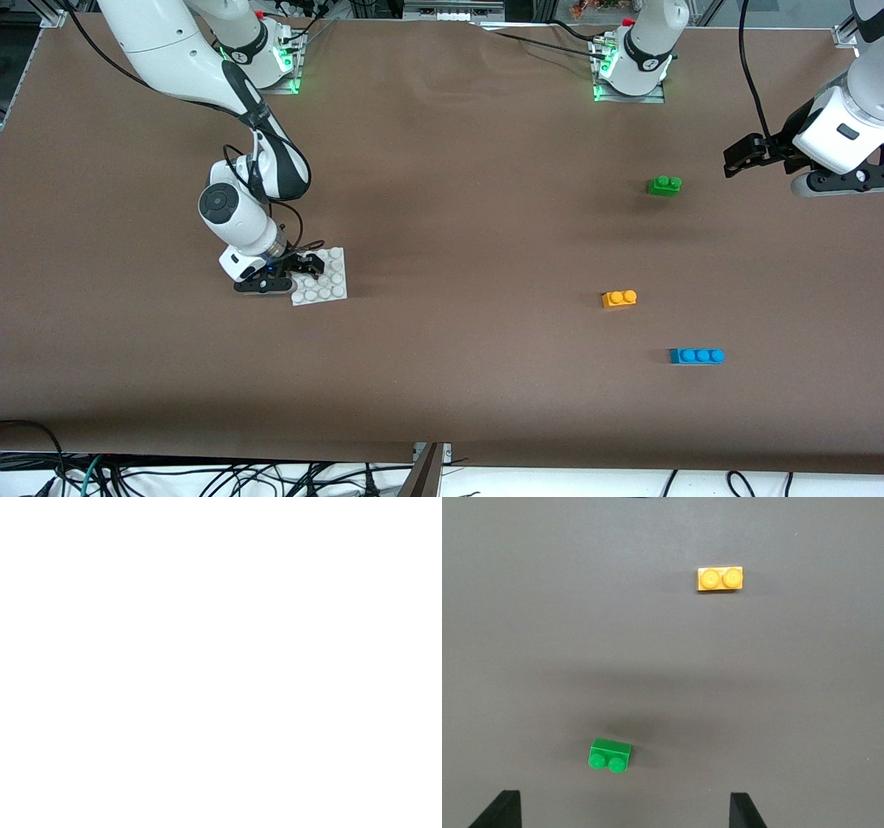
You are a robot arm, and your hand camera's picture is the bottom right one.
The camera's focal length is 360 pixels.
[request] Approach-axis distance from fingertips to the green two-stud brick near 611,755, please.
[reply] Roughly 0.386 m.
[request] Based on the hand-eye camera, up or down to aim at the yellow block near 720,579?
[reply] Up.
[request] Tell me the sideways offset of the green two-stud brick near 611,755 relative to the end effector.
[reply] Left: 0.050 m.
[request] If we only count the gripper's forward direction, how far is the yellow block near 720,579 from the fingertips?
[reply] Roughly 0.342 m.
